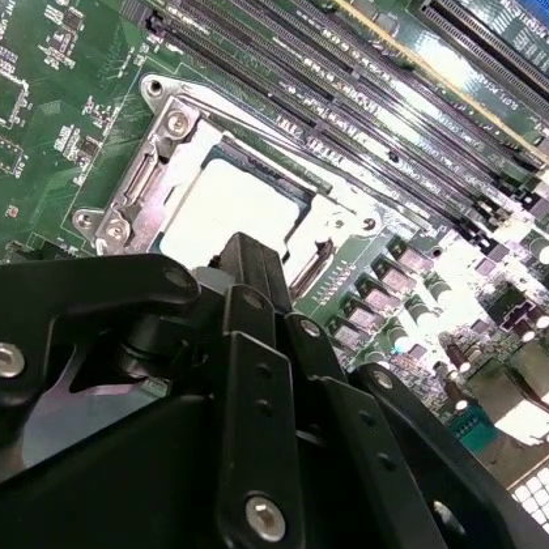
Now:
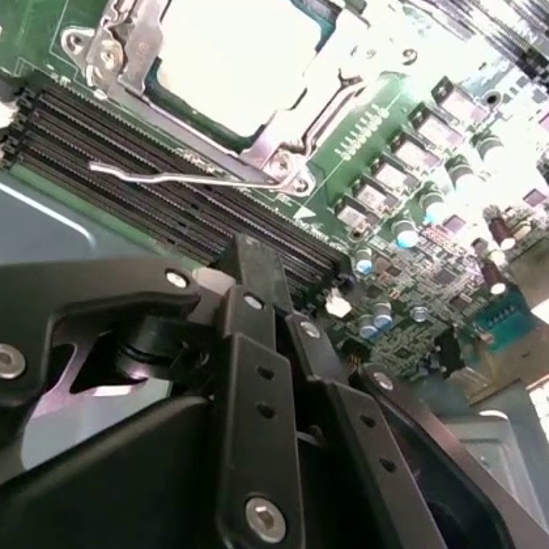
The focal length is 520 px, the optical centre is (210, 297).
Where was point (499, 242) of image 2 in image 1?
[458, 366]
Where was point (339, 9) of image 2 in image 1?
[312, 193]
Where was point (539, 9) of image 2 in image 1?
[463, 189]
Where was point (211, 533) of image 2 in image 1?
on the gripper
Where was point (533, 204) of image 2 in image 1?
[480, 331]
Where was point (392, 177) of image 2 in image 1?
[363, 317]
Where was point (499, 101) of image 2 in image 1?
[443, 254]
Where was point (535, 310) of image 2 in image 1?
[494, 421]
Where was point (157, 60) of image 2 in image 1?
[160, 234]
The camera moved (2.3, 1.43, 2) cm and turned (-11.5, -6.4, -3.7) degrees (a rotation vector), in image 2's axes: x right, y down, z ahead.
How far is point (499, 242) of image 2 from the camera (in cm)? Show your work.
Same point in image 1: (458, 366)
Lens distortion: small
Without the rotation = (458, 366) rotated by (11.5, 6.4, 3.7) degrees = (529, 281)
Shift in y = 281 − 242 = 39 px
Pixels from centre = 281 − 297 = -16 px
Depth = (focal length × move down − pixels from centre × move ahead) ÷ shift = (520 × 1.43 − (-16) × 2) ÷ 39 = (743.6 − (-32)) ÷ 39 = 775.6 ÷ 39 = 19.9 cm
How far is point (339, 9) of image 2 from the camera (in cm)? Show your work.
Same point in image 1: (312, 193)
Lens distortion: small
Without the rotation = (312, 193) rotated by (11.5, 6.4, 3.7) degrees = (394, 83)
Shift in y = 83 − 9 = 74 px
Pixels from centre = 83 − 297 = -214 px
Depth = (focal length × move down − pixels from centre × move ahead) ÷ shift = (520 × 1.43 − (-214) × 2) ÷ 74 = (743.6 − (-428)) ÷ 74 = 1171.6 ÷ 74 = 15.8 cm
